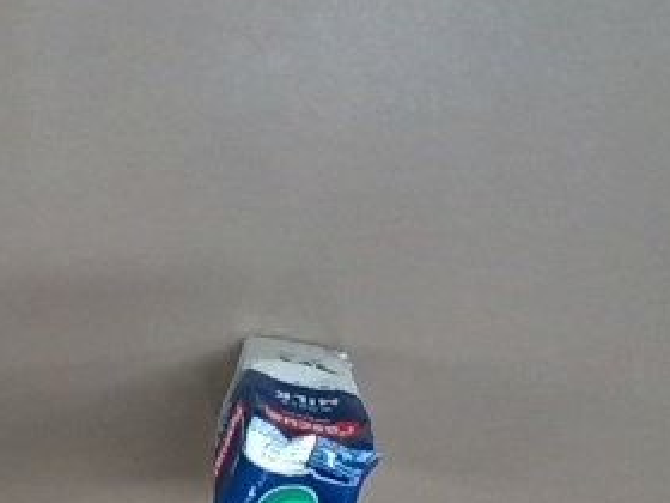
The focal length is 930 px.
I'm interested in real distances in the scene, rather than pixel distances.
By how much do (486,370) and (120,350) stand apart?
255mm

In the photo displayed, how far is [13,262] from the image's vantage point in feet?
1.999

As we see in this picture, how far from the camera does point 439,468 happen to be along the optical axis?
667 millimetres

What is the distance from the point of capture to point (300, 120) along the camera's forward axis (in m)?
0.625

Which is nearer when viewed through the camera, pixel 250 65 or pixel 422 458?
pixel 250 65

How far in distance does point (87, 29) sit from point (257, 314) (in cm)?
22.0

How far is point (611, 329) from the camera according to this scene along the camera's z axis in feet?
2.199

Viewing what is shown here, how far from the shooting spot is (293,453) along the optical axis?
1.567 ft

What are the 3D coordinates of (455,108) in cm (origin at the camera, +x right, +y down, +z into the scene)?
(7.7, -9.3, 63.8)

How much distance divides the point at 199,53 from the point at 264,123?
0.202 ft

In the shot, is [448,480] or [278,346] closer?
[278,346]

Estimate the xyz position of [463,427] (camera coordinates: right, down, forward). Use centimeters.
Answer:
(8.8, 12.4, 66.5)

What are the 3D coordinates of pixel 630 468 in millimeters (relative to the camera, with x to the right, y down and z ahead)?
(207, 155, 685)

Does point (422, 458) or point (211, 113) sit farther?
point (422, 458)

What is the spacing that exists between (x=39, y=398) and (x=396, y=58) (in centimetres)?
33.3

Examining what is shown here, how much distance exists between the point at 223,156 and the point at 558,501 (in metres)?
0.342

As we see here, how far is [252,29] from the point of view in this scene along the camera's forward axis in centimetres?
61.4

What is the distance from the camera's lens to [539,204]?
2.142ft

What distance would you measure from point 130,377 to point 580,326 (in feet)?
1.025

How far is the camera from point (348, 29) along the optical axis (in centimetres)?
62.2

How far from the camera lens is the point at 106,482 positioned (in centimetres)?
63.6
